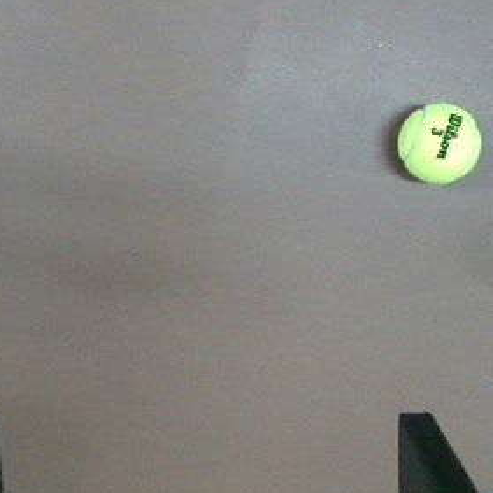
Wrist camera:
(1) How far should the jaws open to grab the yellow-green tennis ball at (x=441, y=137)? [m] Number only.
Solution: 0.068
